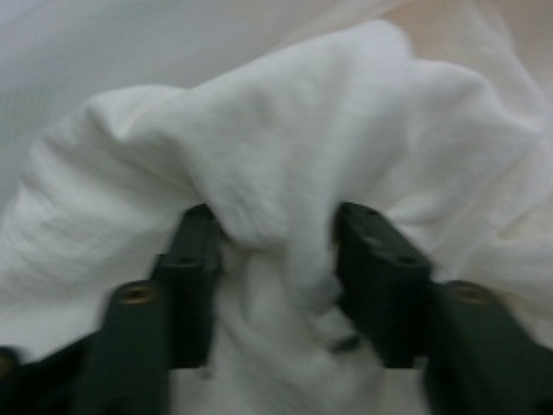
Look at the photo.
Report the depth value at the spot at pixel (6, 44). [cm]
=> roughly 19.9 cm
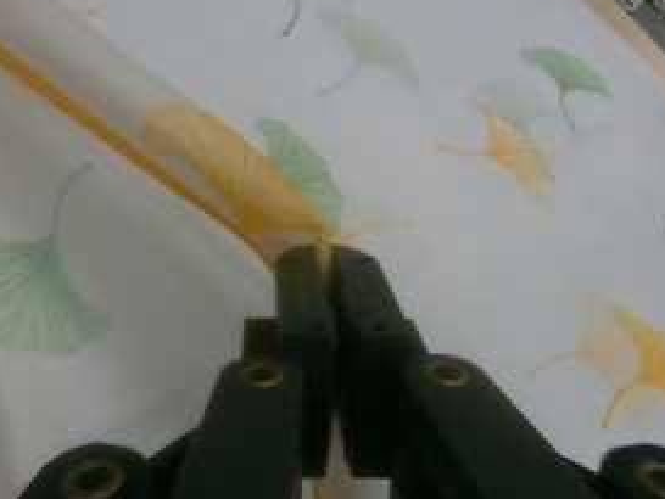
Report the depth value at the spot at pixel (622, 322). [cm]
=> roughly 24.0 cm
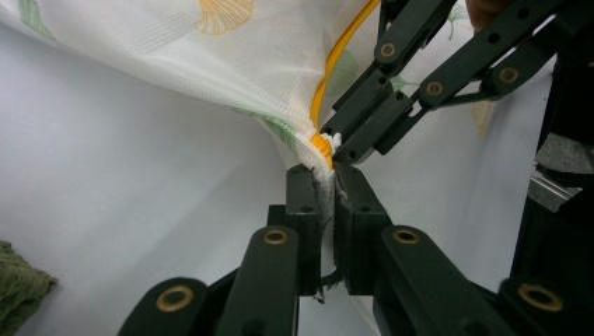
Report the depth value at the spot at pixel (198, 80). [cm]
=> roughly 9.6 cm
